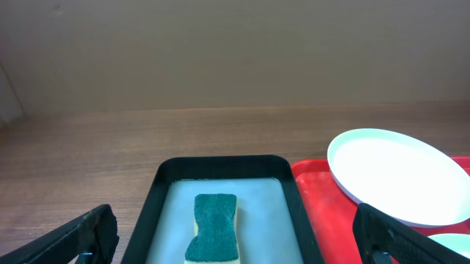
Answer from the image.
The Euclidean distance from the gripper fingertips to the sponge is 16.3 cm.
